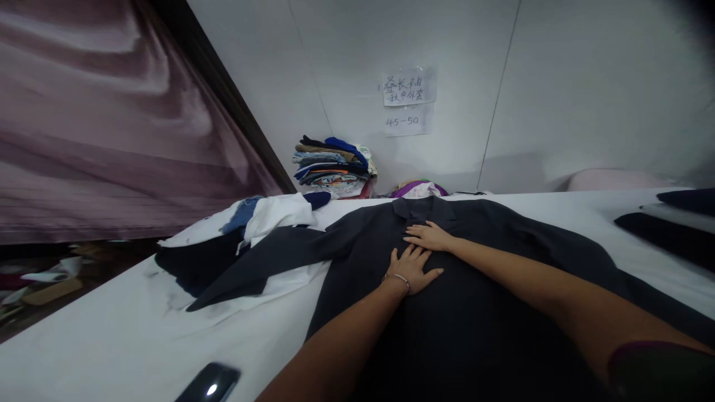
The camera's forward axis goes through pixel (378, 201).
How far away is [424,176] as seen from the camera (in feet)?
4.439

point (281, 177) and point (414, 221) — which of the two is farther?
point (281, 177)

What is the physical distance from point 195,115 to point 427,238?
170.2 cm

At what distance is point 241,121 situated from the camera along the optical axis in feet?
4.930

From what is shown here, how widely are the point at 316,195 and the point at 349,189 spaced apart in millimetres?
256

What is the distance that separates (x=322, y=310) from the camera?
0.358 meters

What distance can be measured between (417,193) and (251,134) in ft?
5.324

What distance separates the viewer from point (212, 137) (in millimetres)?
1256

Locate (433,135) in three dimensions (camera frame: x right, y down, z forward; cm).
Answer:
(36.4, -58.4, 114.9)

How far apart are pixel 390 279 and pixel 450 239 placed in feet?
0.598

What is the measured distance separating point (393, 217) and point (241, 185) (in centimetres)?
154.9

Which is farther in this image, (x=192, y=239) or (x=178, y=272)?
(x=192, y=239)

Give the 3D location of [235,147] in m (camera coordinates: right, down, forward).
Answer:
(-1.195, -0.592, 1.440)

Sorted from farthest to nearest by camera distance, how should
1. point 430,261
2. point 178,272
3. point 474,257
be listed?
point 178,272 → point 430,261 → point 474,257

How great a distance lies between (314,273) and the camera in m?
0.450

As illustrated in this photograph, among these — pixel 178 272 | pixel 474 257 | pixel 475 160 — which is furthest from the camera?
pixel 475 160

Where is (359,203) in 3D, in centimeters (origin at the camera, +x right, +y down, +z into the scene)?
(-8.6, 1.0, 77.4)

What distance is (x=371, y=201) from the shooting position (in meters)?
0.773

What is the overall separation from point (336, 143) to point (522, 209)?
111.0 cm

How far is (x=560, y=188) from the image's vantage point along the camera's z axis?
131.1 centimetres

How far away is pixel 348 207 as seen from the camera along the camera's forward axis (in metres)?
0.756

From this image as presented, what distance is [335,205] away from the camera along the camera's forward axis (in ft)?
2.579

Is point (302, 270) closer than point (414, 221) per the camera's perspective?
Yes
